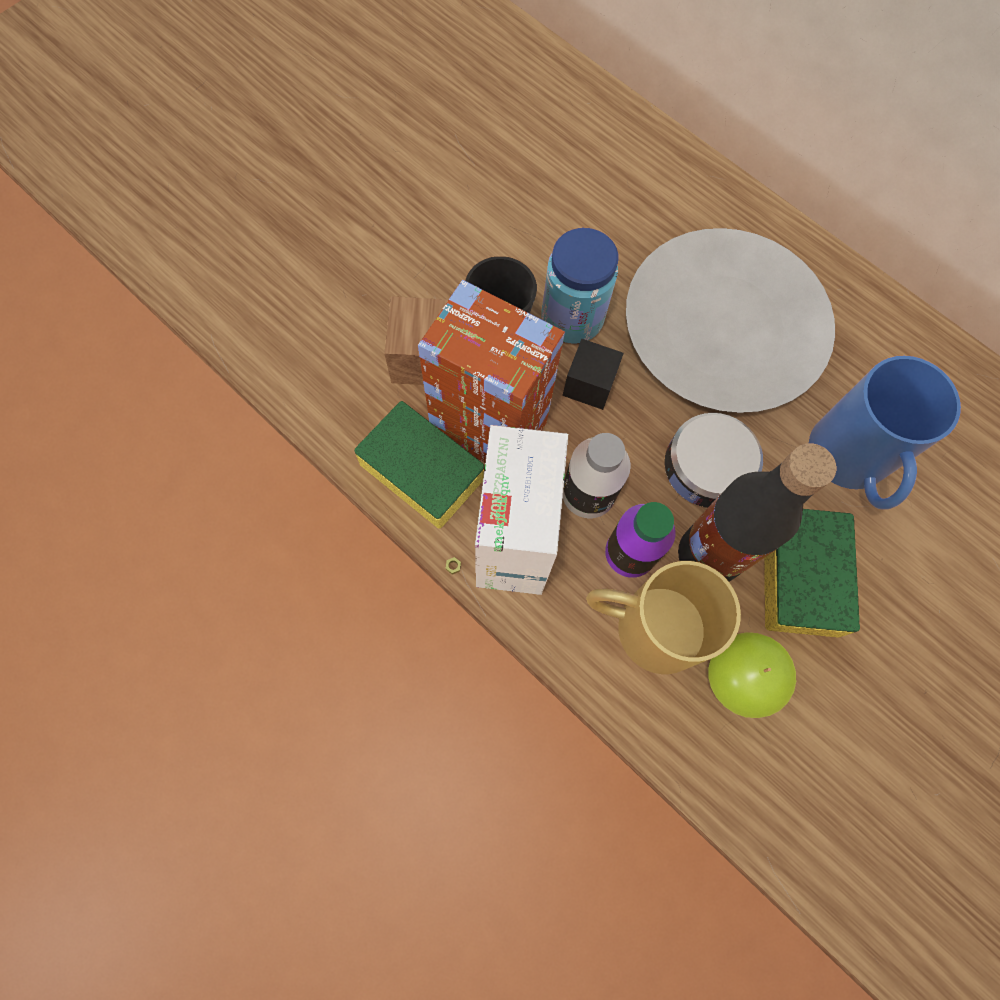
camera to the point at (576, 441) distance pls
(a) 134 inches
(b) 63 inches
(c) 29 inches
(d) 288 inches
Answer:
c
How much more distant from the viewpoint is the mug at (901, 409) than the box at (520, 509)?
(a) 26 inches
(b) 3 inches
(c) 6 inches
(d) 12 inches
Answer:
c
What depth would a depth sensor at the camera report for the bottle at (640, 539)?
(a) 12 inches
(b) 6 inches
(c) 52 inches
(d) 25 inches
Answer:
d
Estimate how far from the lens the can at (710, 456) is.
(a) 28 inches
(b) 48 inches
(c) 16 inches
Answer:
a
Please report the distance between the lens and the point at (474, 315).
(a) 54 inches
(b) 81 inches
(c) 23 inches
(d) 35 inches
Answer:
c
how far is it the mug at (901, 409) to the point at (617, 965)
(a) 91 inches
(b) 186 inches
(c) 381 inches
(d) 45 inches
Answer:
d
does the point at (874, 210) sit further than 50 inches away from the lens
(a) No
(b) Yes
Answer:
a
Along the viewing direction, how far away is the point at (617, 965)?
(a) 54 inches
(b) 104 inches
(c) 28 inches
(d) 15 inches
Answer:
a
